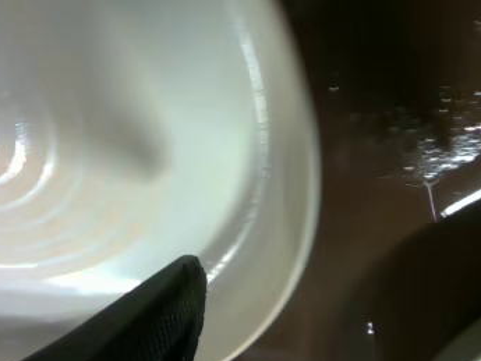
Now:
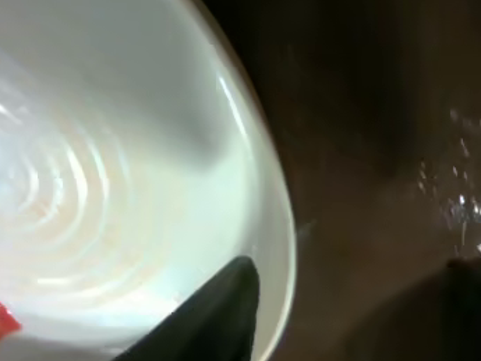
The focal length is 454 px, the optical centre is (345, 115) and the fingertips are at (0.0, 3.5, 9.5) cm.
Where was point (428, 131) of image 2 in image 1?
[457, 51]
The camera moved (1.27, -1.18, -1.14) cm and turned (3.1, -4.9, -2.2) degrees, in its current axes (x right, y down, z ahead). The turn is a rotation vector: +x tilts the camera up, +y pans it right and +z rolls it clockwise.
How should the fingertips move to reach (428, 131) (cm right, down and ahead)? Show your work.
In image 1: (457, 51)
Lens distortion: small
Without the rotation = (457, 51) rotated by (-3.1, 4.9, 2.2) degrees = (500, 80)
Disparity in x = 500 - 428 = 72 px
Pixels from centre = 500 - 345 = 155 px
Depth = (focal length * move right - pixels from centre * move ahead) / disparity = (454 * 1.27 - 155 * (-1.14)) / 72 = (576.58 - (-176.7)) / 72 = 753.28 / 72 = 10.5 cm
Right of the camera = (x - centre x) * depth / focal length = (428 - 345) * 10.5 / 454 = 1.9 cm
Down from the camera = (y - centre y) * depth / focal length = (131 - 115) * 10.5 / 454 = 0.4 cm
Offset = (right, down, depth) - fingertips = (1.9, 0.4, 10.5) - (0.0, 3.5, 9.5) = (1.9, -3.1, 1.0) cm
Between the fingers? no
